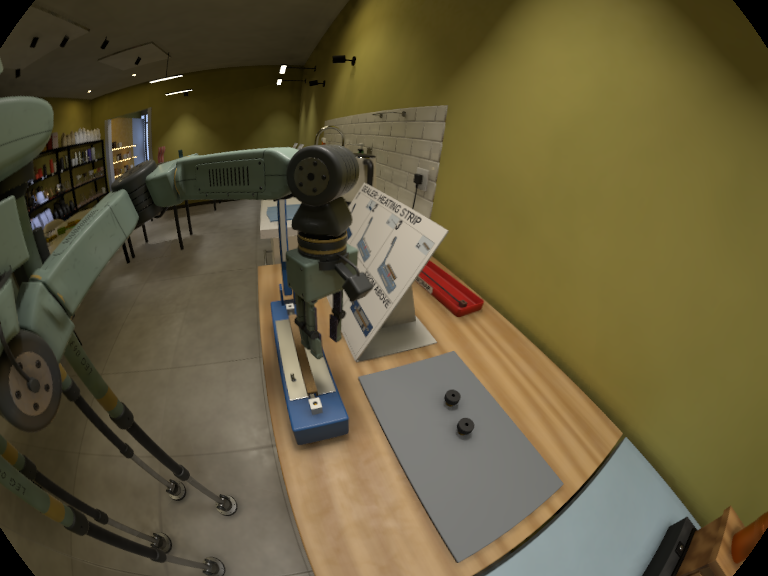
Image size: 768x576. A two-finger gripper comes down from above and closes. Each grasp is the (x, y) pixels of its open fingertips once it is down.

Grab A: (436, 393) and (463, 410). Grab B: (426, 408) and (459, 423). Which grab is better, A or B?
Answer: A

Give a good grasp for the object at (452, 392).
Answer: [[438, 396], [462, 407]]

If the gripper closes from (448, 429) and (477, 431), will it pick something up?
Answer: Yes

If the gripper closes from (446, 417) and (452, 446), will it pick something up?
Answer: No

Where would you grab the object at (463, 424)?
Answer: [[450, 423], [474, 437]]

